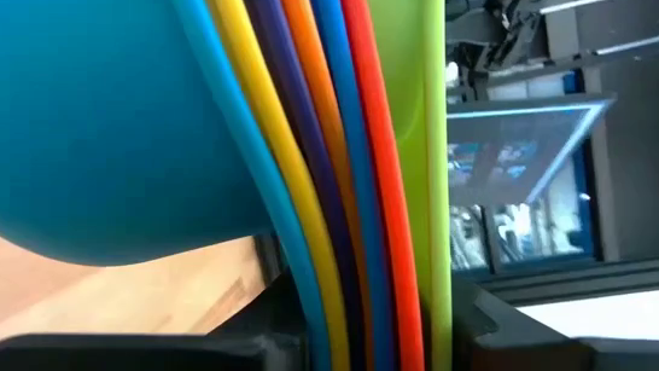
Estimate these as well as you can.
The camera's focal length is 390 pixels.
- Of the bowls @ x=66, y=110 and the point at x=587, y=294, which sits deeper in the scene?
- I think the point at x=587, y=294.
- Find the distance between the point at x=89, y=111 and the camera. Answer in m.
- Close to 0.08 m.
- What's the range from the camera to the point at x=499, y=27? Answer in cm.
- Roughly 51 cm from the viewpoint.
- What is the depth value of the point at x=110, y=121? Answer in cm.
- About 8 cm.
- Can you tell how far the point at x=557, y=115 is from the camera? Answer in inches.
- 32 in.
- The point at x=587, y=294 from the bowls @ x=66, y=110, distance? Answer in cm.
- Estimated: 58 cm.
